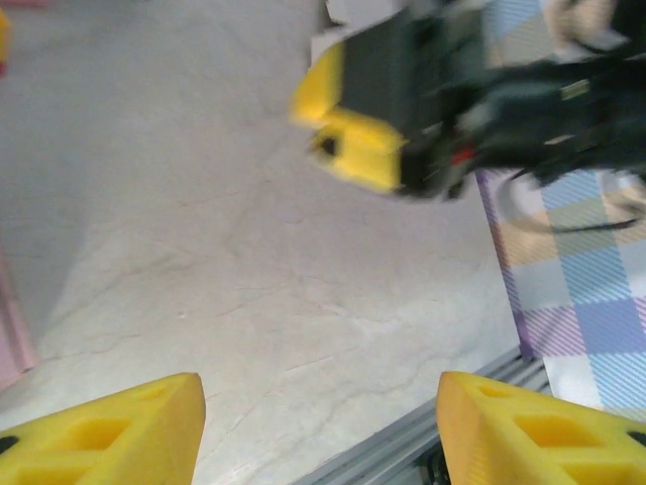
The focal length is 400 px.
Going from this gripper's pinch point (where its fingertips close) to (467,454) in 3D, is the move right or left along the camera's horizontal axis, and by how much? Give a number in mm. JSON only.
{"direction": "right", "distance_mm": 28}

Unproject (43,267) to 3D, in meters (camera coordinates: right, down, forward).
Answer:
(-0.181, 0.016, 0.260)

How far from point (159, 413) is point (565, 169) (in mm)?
210

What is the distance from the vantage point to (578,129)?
18.4 cm

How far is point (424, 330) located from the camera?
51.5cm

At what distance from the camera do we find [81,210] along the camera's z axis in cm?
28.2

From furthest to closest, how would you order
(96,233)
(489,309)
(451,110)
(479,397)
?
(489,309)
(96,233)
(451,110)
(479,397)

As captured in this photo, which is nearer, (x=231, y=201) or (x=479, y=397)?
(x=479, y=397)

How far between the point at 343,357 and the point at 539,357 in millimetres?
519

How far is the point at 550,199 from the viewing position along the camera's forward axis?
0.713 m

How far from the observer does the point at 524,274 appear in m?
0.755

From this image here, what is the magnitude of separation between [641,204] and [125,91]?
73.4 centimetres

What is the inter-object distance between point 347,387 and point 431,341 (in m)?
0.165

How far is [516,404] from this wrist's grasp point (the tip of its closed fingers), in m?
0.042

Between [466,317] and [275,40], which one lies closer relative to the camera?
[275,40]

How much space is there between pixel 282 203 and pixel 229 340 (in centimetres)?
14.7

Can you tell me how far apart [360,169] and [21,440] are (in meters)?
0.214

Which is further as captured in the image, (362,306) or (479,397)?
(362,306)

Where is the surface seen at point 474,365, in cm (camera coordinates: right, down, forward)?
(23.1, 17.8, 57.8)

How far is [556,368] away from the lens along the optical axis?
722mm

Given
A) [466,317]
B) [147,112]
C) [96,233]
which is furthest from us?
[466,317]

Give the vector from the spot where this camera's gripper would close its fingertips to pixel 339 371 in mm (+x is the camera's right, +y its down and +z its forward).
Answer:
(22, 95, 313)

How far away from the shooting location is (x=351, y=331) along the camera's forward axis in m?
0.430

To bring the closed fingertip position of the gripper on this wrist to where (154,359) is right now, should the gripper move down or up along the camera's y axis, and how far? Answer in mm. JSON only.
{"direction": "down", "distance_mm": 50}

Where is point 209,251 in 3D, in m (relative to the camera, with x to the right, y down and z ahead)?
(-0.093, 0.006, 0.341)

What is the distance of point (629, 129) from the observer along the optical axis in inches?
7.04

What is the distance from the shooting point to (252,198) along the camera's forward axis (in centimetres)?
38.4
